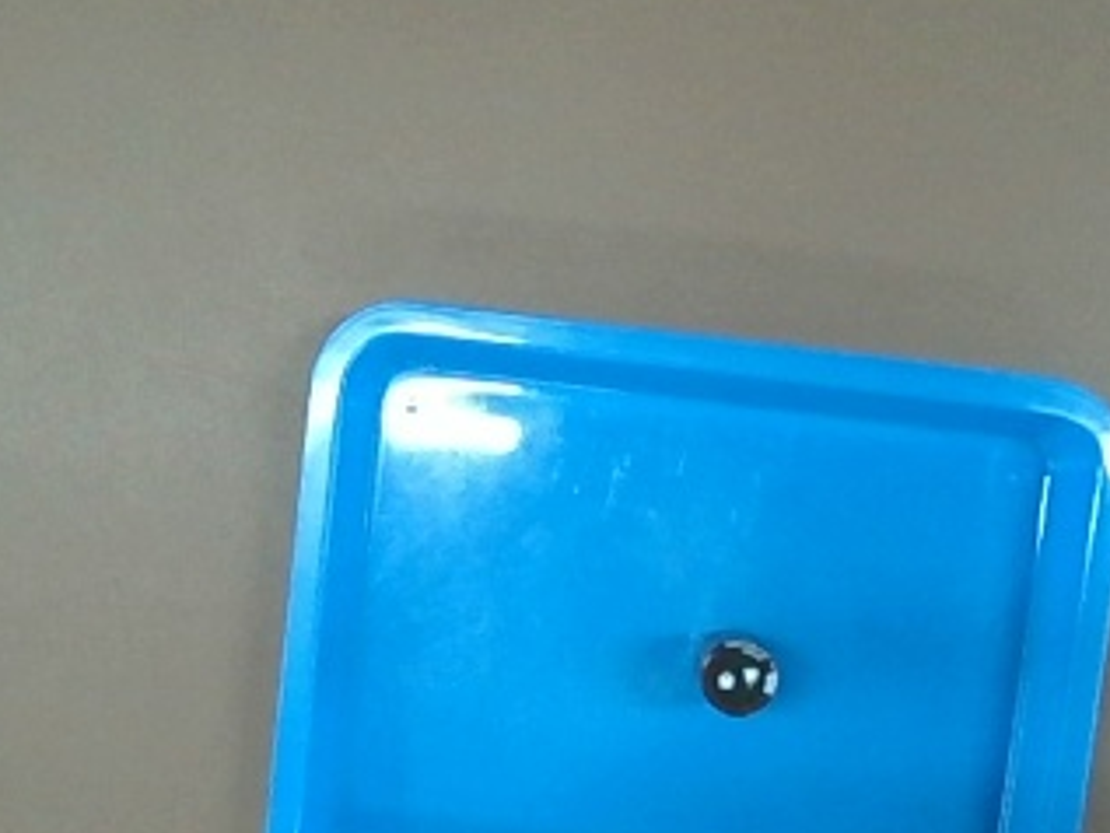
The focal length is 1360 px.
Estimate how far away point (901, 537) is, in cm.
58.2
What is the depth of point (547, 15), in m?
0.567
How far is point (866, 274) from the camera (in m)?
0.574
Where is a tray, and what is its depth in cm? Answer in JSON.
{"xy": [330, 649], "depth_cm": 56.9}
